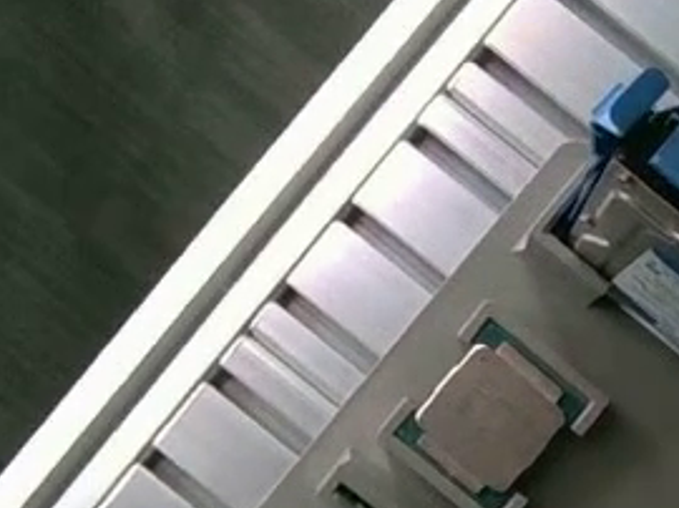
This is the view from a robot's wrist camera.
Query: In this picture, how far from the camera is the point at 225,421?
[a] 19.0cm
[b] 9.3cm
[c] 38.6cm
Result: [c] 38.6cm
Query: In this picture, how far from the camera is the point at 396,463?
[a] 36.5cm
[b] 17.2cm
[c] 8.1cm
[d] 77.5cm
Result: [a] 36.5cm
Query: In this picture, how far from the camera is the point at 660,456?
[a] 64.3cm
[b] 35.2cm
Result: [b] 35.2cm
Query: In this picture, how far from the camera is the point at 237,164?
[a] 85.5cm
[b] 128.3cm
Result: [b] 128.3cm
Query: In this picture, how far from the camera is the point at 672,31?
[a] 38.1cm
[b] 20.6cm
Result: [a] 38.1cm
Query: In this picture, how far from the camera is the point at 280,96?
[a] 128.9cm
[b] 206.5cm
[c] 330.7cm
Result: [a] 128.9cm
